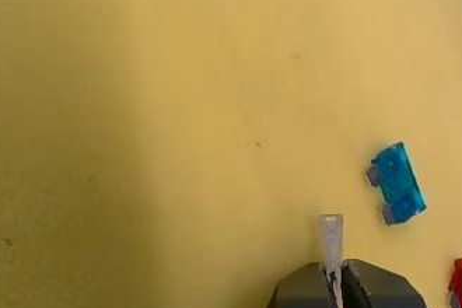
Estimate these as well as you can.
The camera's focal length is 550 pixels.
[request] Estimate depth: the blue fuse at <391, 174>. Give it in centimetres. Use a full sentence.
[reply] The distance between the lens and the blue fuse at <391, 174> is 13.5 centimetres.
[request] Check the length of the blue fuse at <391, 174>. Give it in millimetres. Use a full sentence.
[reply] The longest visible dimension of the blue fuse at <391, 174> is 18 millimetres.
